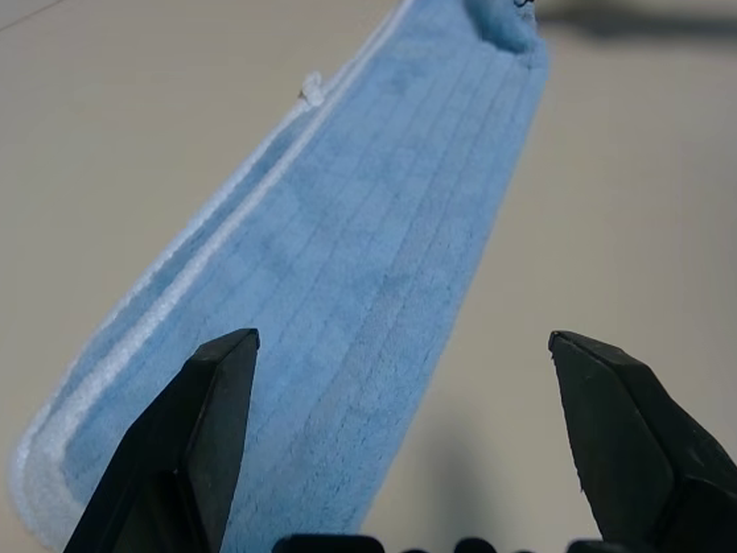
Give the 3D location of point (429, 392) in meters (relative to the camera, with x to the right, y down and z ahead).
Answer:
(0.024, 0.046, 0.203)

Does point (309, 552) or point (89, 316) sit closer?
point (309, 552)

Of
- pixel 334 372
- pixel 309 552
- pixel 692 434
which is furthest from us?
pixel 334 372

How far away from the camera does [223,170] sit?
0.910 feet

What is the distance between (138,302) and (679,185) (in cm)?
28.9

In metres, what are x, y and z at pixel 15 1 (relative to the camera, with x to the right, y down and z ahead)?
(-0.266, -0.207, 0.389)

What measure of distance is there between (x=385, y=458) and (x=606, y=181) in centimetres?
20.8

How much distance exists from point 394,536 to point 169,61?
1.063ft

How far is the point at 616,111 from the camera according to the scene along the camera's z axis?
0.34 metres

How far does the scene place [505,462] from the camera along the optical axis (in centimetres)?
18.7

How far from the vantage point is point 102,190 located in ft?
0.88

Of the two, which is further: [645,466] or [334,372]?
[334,372]

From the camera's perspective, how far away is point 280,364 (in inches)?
7.76

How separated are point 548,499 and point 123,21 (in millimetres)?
407

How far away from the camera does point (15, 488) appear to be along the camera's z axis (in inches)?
6.68

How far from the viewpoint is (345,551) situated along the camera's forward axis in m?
0.06

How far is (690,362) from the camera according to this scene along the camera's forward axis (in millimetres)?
220

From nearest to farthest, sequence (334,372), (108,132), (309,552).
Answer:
(309,552) → (334,372) → (108,132)

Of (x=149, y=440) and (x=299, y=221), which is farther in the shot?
(x=299, y=221)

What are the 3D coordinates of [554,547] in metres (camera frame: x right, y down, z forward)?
(0.061, 0.090, 0.169)

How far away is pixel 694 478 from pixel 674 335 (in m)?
0.18

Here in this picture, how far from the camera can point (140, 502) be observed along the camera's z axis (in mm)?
71

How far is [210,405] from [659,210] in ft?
0.89
